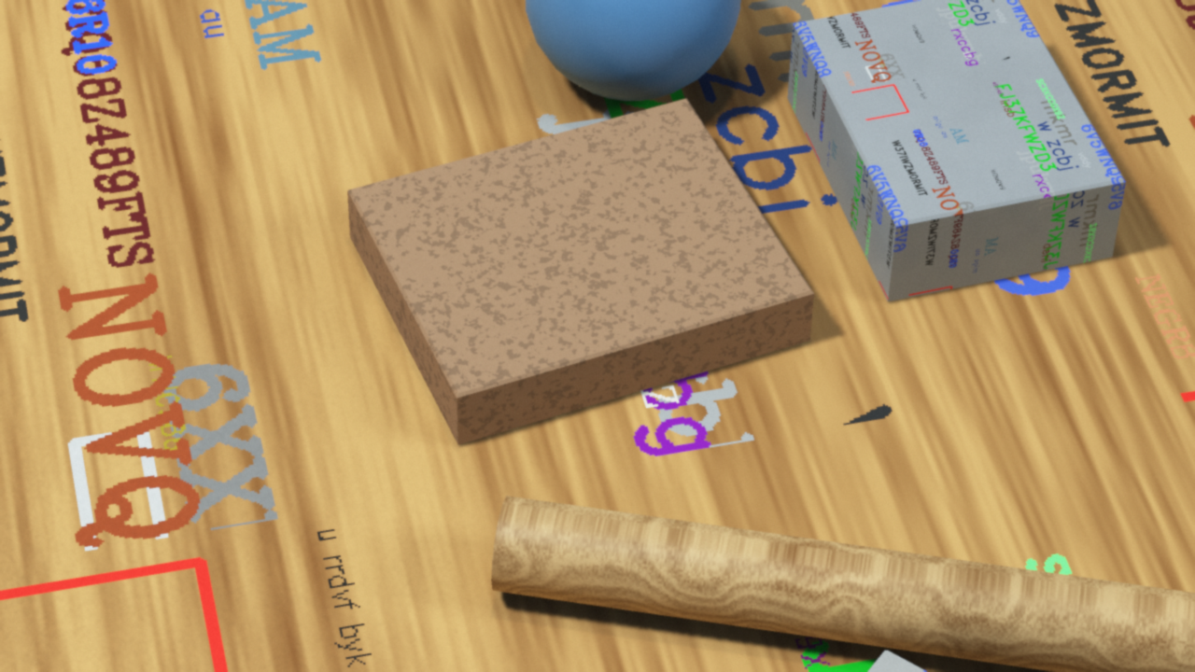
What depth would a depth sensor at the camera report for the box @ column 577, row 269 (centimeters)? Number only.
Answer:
87.7
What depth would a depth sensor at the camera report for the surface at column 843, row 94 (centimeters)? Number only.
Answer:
91.2
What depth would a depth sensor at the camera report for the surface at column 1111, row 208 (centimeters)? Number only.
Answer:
89.6
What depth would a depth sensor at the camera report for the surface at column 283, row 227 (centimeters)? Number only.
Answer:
91.6
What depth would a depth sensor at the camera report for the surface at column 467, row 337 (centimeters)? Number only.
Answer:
85.8
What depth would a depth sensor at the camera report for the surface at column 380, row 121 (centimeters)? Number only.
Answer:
94.7
